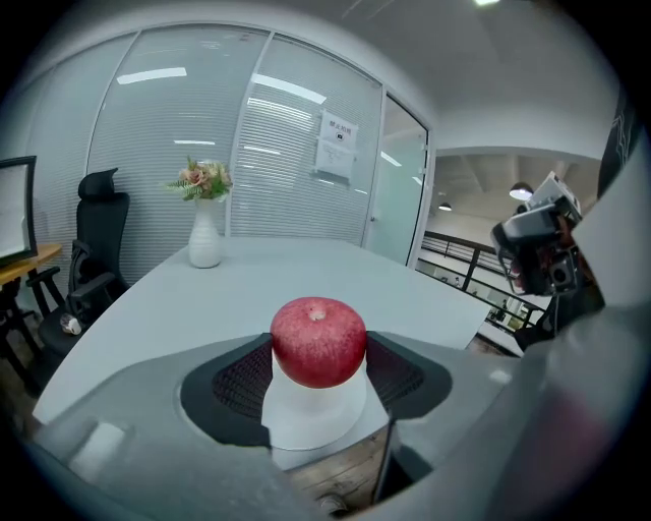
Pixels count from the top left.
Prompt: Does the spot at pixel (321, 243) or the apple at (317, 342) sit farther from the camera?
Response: The spot at pixel (321, 243), I'd say.

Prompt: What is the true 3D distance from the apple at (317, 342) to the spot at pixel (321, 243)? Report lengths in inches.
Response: That's roughly 36.0 inches.

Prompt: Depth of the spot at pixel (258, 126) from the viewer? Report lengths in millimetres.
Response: Roughly 743 millimetres.

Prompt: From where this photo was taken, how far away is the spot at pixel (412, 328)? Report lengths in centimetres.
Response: The depth is 26.6 centimetres.

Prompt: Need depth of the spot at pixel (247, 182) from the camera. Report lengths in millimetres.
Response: The camera is 832 millimetres from the spot at pixel (247, 182).

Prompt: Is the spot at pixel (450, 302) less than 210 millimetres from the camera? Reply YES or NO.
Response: NO

